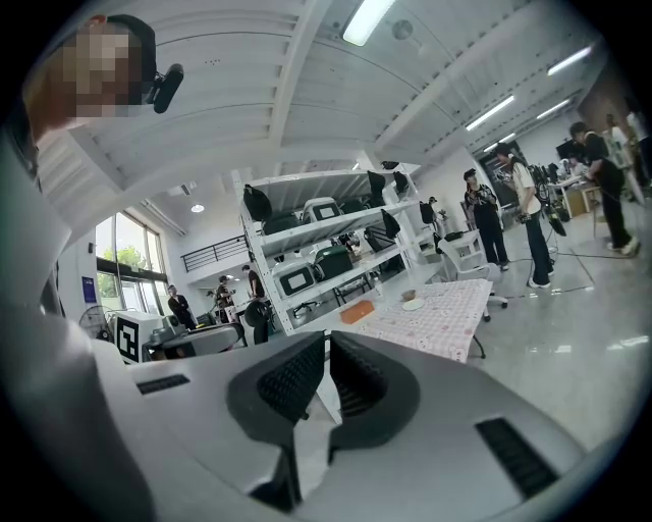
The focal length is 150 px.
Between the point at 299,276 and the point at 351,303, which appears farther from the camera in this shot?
the point at 351,303

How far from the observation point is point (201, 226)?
191.02 inches

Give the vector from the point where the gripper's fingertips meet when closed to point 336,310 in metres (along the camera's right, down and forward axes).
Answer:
(0.097, 0.492, 1.398)

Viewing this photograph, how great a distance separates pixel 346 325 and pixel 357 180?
4.789 ft

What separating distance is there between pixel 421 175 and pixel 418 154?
5.291 feet

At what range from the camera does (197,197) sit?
400.0 centimetres

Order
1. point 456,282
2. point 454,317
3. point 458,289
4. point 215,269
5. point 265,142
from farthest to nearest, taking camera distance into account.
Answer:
point 215,269 > point 265,142 > point 456,282 > point 458,289 > point 454,317

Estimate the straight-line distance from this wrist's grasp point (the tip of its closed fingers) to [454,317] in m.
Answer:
0.86

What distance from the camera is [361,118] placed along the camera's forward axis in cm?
180.3

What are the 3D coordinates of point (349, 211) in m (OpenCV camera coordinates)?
(0.212, -0.435, 1.429)

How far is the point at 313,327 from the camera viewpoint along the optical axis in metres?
1.27

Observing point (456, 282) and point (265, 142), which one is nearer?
point (456, 282)

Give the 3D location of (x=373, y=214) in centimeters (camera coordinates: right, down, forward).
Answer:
(42.7, -39.6, 137.8)

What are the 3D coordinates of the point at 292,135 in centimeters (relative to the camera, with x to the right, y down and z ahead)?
(-47.4, -165.1, 173.2)

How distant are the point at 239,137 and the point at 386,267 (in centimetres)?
294.7

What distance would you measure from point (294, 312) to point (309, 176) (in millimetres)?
3278

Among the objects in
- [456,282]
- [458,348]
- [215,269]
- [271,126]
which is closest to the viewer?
[458,348]

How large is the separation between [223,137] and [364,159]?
6.824 ft

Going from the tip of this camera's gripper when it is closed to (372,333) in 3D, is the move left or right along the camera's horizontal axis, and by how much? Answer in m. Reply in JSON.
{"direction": "right", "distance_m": 0.279}

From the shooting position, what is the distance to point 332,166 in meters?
3.76

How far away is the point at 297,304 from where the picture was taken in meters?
0.92

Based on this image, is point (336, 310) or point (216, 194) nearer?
point (336, 310)

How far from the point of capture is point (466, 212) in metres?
3.78

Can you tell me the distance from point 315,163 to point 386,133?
189.7 centimetres

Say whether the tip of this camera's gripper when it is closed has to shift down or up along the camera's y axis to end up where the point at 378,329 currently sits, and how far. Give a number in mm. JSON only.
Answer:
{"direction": "down", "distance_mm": 402}

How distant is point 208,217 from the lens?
4837 mm

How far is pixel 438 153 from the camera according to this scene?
10.645ft
